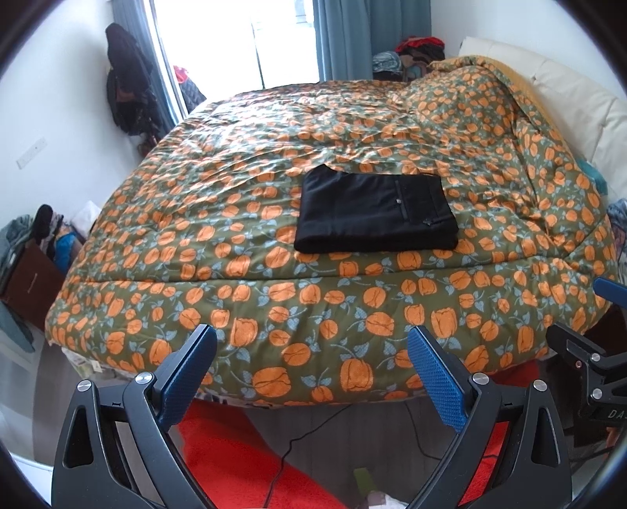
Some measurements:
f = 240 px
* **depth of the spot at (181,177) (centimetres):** 69.2
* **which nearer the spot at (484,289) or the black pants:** spot at (484,289)
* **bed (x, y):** (274,297)
